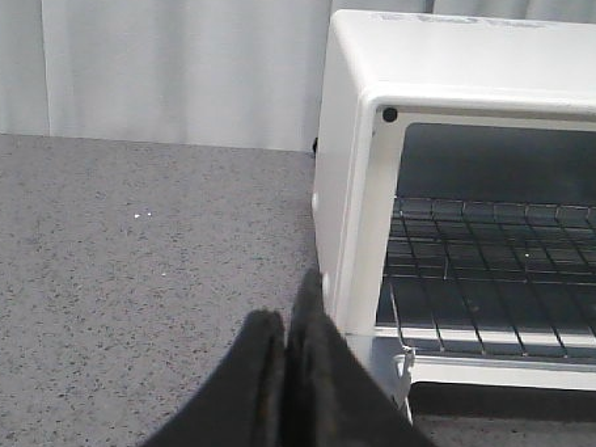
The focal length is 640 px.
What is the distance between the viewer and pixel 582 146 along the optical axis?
0.519m

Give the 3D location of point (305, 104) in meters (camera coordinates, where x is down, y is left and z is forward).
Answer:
(-0.140, -0.009, 0.749)

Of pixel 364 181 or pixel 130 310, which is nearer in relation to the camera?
pixel 364 181

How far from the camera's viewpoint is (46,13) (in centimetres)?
68.9

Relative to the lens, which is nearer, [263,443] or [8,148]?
[263,443]

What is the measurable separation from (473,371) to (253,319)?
12.00 inches

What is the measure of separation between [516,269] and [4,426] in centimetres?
38.2

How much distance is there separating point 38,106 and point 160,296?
0.363 metres

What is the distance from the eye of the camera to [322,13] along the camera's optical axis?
2.301 ft

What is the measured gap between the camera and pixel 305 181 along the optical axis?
0.702 m

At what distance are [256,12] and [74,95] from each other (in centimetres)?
22.9

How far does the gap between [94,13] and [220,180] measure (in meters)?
0.225

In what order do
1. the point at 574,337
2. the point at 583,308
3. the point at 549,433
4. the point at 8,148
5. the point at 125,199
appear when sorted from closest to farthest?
1. the point at 549,433
2. the point at 574,337
3. the point at 583,308
4. the point at 125,199
5. the point at 8,148

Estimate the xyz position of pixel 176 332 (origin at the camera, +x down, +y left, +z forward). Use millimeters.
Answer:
(78, 88, 465)

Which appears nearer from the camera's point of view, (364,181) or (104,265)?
(364,181)

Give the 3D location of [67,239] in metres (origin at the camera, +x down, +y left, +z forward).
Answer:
(0.014, 0.201, 0.563)

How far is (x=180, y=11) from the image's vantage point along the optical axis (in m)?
0.696

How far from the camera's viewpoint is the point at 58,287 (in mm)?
501

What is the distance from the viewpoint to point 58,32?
2.292 ft

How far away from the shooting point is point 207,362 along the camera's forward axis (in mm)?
438

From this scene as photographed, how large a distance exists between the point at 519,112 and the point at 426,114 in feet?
0.151

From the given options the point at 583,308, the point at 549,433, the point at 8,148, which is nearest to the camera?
the point at 549,433

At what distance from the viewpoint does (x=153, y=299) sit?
0.497m
